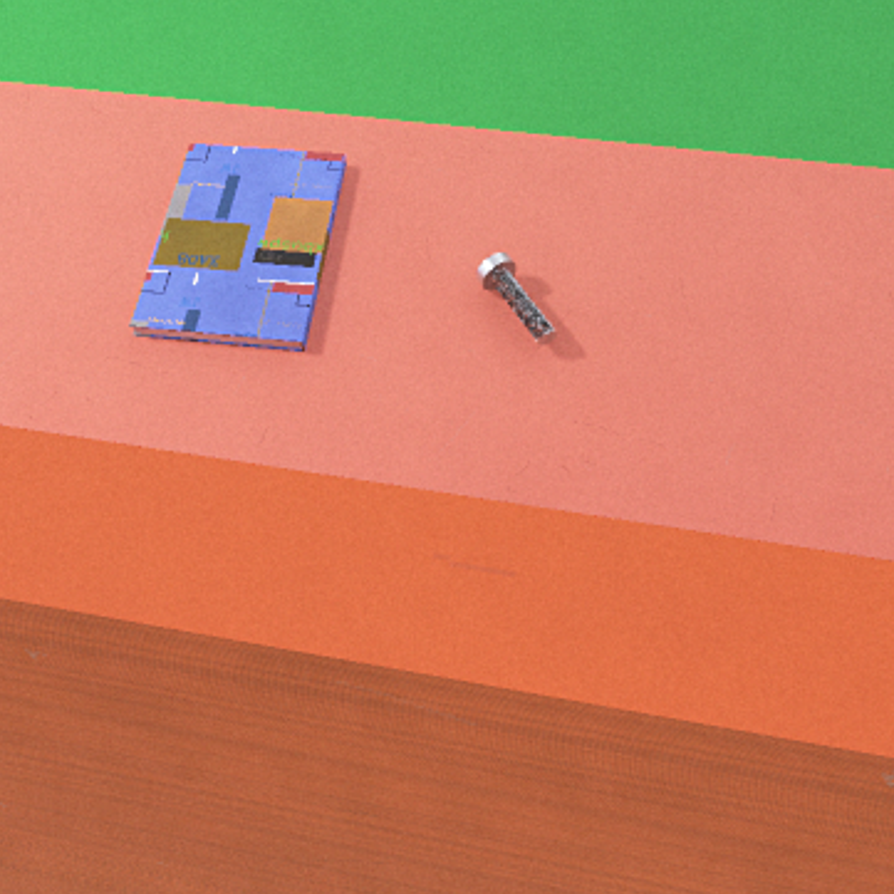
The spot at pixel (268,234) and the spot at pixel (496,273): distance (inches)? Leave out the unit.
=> 7.3
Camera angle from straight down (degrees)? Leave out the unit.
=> 31
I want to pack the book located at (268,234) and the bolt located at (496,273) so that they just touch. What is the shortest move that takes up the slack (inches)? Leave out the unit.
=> 4.7
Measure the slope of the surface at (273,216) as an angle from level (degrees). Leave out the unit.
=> 0
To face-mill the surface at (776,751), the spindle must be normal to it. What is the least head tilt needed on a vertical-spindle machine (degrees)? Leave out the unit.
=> 90
